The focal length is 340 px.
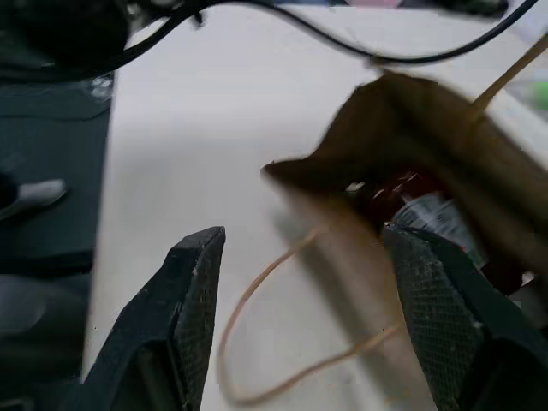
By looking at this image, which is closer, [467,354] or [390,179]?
[467,354]

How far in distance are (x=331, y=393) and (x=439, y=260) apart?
0.179 meters

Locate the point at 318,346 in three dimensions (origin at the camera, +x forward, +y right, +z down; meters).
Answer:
(0.232, 0.032, 0.096)

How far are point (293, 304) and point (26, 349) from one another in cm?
28.4

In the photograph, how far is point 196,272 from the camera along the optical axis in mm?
71

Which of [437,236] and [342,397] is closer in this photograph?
[437,236]

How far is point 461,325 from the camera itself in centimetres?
6.3

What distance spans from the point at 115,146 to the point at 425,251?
32.3 cm

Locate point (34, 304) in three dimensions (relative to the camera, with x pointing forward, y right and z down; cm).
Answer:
(35.1, -24.7, 10.2)

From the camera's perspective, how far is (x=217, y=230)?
0.094 metres

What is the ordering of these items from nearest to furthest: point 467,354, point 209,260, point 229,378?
point 467,354
point 209,260
point 229,378

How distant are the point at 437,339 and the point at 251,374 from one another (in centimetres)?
17.2

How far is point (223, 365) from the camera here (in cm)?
21.7

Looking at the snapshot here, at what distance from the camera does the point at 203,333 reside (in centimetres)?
7.4

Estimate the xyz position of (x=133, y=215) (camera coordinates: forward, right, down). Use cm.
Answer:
(28.4, -11.6, 0.8)

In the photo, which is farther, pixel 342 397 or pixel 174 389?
pixel 342 397

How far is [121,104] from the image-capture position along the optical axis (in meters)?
0.372

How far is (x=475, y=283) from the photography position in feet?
0.220

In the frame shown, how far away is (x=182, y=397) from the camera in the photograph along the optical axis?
0.064 metres

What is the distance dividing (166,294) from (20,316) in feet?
1.201

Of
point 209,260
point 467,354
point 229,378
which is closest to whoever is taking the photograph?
point 467,354

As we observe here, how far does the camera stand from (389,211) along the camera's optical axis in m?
0.245
